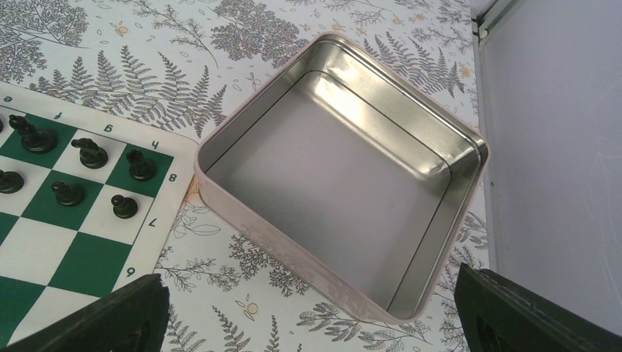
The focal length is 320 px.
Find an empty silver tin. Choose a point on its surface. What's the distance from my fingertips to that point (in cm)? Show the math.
Where the fingertips would meet: pixel (318, 290), depth ~ 9.5 cm
Empty silver tin: pixel (345, 183), depth ~ 28.7 cm
Forward = object depth - fingertip depth = 28.7 - 9.5 = 19.2 cm
Right of the fingertips ~ 2.8 cm
Down from the fingertips ~ -2.9 cm
Total distance = sqrt(forward**2 + right**2 + down**2) = sqrt(19.2**2 + 2.8**2 + (-2.9)**2) = 19.6 cm
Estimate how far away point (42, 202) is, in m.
0.217
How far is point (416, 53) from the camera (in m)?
0.382
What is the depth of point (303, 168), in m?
0.282
